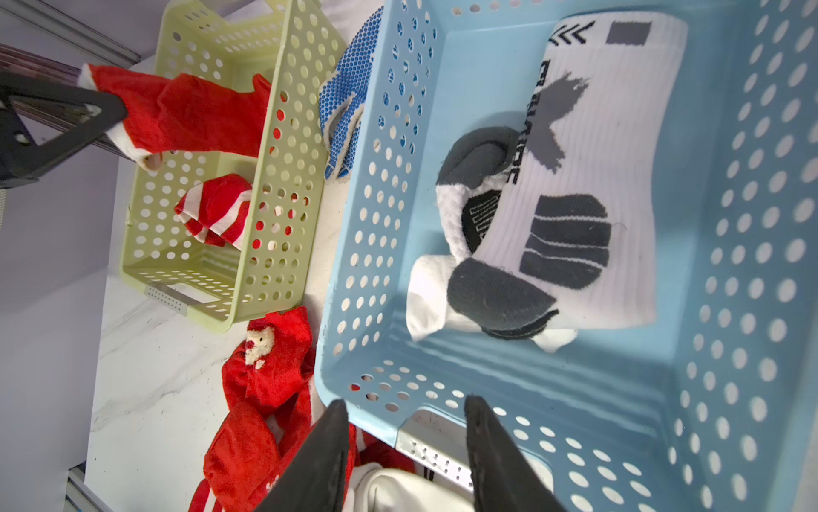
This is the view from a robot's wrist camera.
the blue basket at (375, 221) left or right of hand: Left.
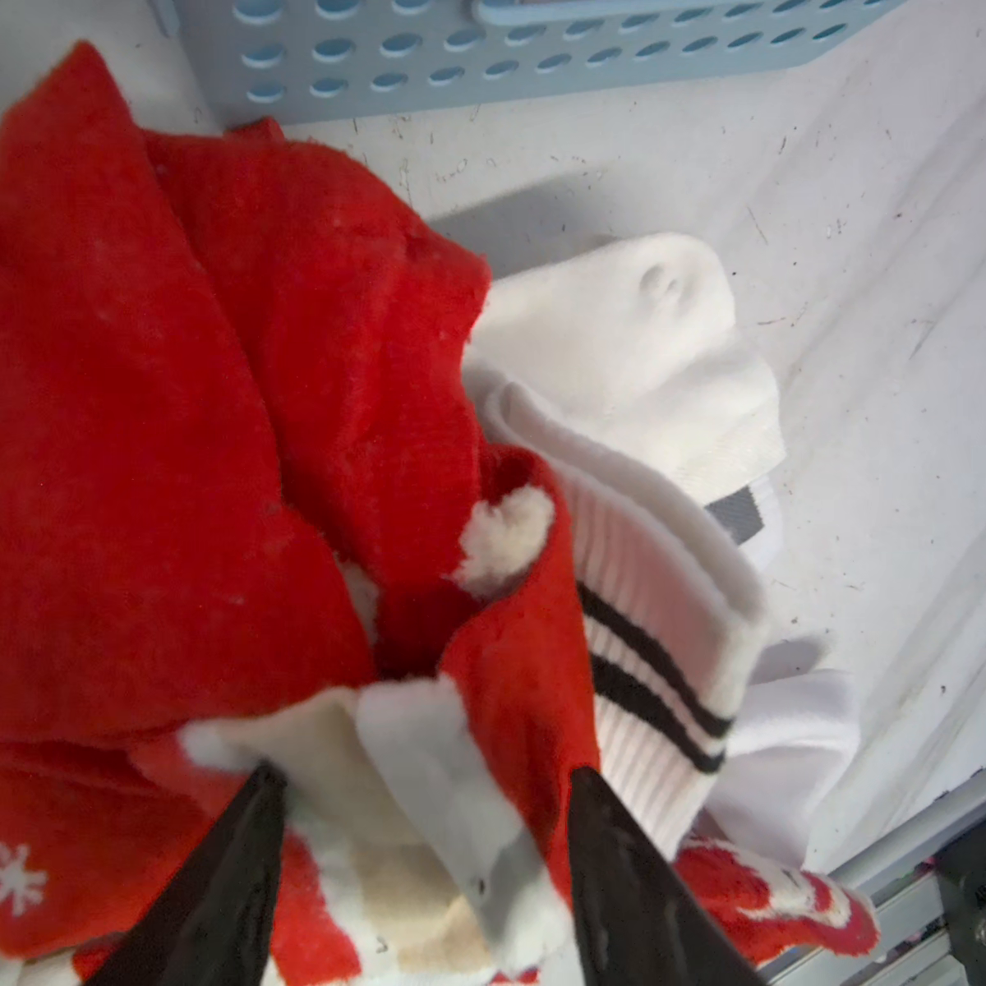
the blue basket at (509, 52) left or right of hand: Right.
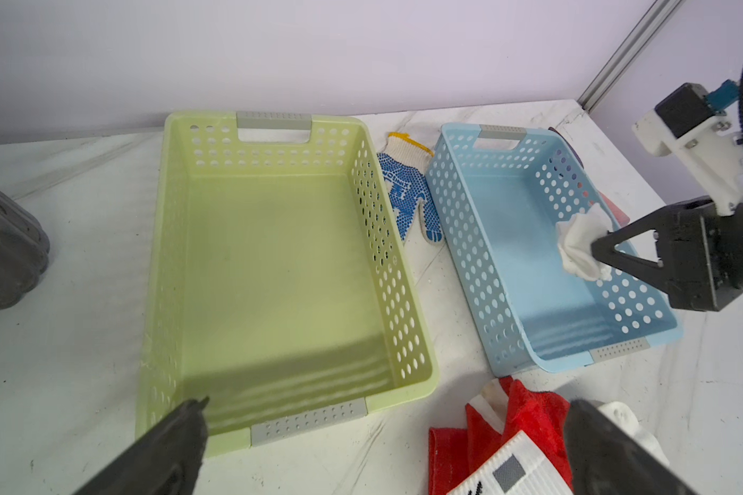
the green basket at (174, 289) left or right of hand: Left.
